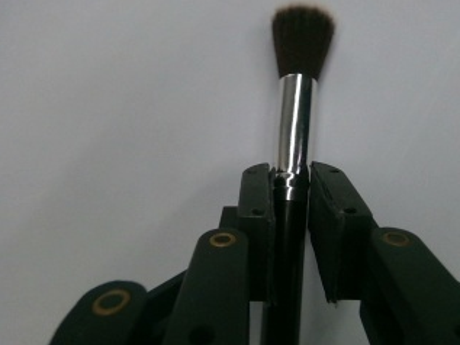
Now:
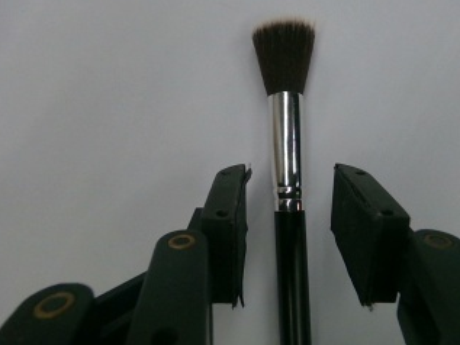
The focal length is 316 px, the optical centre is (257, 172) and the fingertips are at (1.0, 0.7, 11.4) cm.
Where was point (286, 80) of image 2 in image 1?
[301, 60]
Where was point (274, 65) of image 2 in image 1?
[291, 42]
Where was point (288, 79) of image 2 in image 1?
[302, 58]
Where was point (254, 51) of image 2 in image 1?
[272, 39]
